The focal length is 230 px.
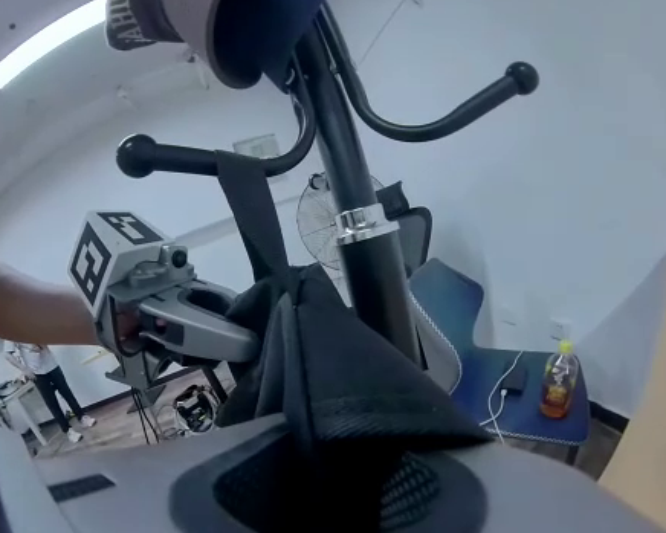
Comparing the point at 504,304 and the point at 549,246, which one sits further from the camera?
the point at 504,304

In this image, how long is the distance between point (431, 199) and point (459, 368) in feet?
3.53

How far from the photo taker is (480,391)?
550mm

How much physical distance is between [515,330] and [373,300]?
1196mm

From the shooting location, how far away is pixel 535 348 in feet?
2.75

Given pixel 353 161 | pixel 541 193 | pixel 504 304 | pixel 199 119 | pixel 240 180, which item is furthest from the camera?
pixel 199 119

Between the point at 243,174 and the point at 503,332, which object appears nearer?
the point at 243,174

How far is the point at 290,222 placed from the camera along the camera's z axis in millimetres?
2522

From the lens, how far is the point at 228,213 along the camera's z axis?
231.2 centimetres

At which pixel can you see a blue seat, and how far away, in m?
(533, 413), 0.407 m

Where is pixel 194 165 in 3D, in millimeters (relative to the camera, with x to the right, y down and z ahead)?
(-72, -55, 109)

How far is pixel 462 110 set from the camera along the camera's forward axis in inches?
4.95

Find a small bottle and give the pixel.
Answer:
[558,379]

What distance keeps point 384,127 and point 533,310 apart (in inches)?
45.24

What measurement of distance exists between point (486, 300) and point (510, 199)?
0.52 meters

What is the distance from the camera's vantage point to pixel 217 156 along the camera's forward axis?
0.380ft

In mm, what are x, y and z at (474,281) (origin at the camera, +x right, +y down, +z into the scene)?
(522, 44, 776)

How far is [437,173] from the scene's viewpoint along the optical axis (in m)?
1.18

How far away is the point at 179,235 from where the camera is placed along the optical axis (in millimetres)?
2162
